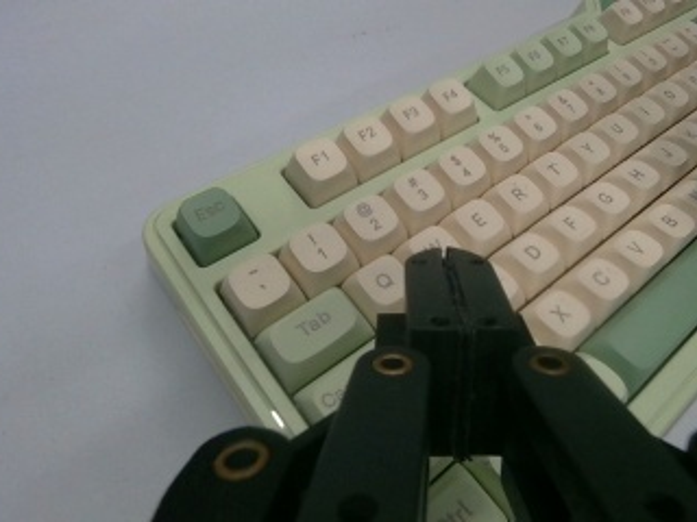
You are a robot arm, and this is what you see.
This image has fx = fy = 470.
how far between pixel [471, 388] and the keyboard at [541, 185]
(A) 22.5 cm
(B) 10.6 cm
B
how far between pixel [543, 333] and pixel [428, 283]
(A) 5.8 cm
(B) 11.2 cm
A
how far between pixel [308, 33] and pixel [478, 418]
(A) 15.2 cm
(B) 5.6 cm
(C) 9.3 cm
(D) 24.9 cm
D
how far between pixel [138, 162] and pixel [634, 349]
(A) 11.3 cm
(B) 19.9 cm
B
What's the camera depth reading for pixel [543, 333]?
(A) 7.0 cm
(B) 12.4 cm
B
